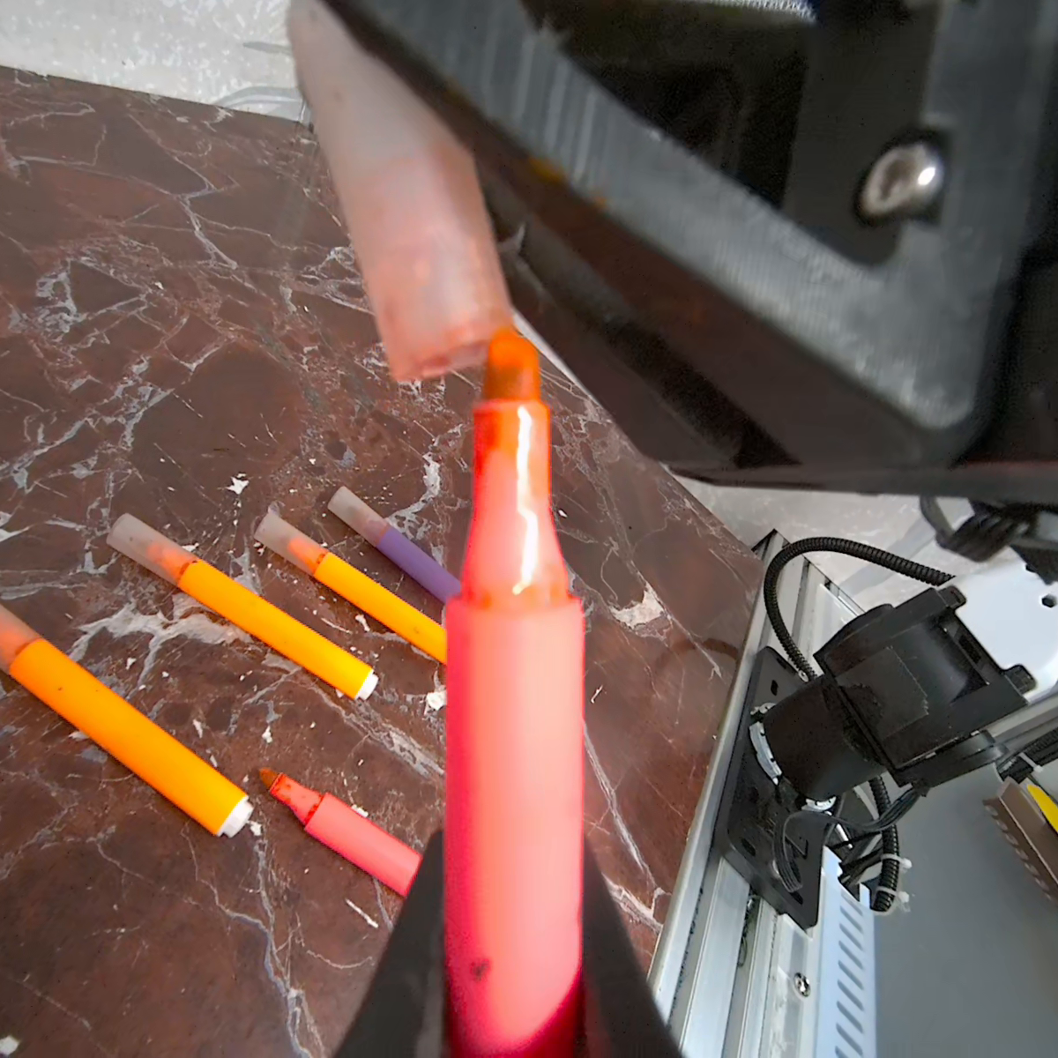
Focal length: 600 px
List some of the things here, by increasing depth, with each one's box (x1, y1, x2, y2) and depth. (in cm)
orange highlighter: [259, 768, 421, 896], 23.6 cm
orange highlighter: [108, 514, 377, 699], 26.9 cm
orange highlighter: [257, 510, 447, 663], 30.8 cm
purple highlighter: [328, 487, 461, 603], 34.6 cm

